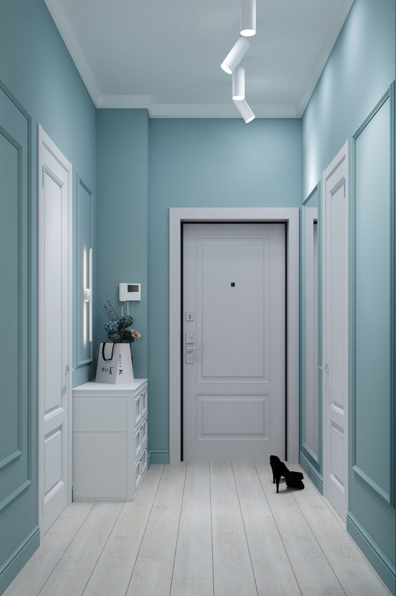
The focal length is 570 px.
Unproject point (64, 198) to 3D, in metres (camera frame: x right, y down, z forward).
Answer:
(-0.82, -0.61, 3.48)

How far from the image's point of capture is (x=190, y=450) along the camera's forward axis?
15.6 ft

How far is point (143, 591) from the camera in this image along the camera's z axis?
2.39 metres

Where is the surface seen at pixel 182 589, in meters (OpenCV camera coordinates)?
(-0.07, 1.23, 2.41)

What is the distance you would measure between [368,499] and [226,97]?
3.16 m

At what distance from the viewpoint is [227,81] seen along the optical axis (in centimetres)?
419

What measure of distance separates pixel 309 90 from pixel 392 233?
2.24 m

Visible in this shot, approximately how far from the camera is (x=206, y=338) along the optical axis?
15.7 feet

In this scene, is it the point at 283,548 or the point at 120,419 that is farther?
the point at 120,419

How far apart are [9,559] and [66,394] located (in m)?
1.18

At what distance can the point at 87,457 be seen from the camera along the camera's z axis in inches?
144

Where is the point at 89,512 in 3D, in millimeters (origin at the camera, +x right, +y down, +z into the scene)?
(-653, 1294, 3436)

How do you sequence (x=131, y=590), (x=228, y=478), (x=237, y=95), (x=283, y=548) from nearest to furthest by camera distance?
(x=131, y=590)
(x=283, y=548)
(x=237, y=95)
(x=228, y=478)

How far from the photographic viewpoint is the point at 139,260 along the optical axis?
177 inches

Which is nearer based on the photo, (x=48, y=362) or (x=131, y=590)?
(x=131, y=590)

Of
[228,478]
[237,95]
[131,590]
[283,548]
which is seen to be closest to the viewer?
[131,590]

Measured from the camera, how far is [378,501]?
2521 mm

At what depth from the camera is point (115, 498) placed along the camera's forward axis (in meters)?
3.65

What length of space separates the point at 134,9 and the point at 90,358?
235 centimetres

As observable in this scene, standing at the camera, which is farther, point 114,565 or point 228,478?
point 228,478

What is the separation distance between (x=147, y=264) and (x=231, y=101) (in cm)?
147

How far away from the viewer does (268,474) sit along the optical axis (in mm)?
4273

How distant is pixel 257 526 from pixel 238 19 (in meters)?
2.91
